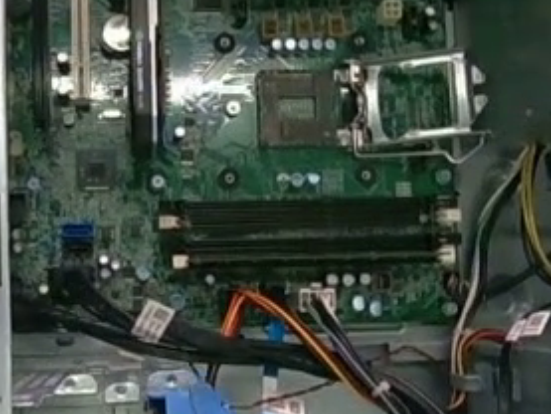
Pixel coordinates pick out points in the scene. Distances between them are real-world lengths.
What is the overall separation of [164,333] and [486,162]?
0.223 meters

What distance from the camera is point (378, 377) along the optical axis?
0.384m

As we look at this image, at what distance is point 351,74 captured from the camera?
452 mm

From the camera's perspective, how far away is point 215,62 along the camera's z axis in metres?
0.443

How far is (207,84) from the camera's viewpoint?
0.440 metres

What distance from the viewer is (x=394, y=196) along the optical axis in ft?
1.473

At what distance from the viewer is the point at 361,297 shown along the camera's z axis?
43.2 centimetres

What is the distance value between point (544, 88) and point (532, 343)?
0.117m

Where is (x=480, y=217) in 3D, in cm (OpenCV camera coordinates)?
(11.1, 0.7, 45.6)

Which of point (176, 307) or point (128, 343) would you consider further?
point (176, 307)

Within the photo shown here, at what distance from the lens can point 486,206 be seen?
18.05 inches

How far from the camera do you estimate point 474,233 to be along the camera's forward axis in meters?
0.463

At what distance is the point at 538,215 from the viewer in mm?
475

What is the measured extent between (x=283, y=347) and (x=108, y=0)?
21.0cm

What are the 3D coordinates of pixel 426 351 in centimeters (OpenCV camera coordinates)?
(8.2, 8.0, 44.8)

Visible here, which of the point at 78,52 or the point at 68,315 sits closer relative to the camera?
the point at 68,315

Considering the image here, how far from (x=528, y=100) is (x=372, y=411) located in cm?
18.5

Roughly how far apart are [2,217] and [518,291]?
0.308 metres

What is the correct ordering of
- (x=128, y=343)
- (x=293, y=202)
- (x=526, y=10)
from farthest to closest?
(x=293, y=202), (x=526, y=10), (x=128, y=343)

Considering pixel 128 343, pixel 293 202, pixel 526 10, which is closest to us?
pixel 128 343

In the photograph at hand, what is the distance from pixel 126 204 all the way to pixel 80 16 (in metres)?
0.104

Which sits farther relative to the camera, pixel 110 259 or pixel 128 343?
pixel 110 259

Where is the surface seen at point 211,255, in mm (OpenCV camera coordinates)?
(-34, 26, 417)
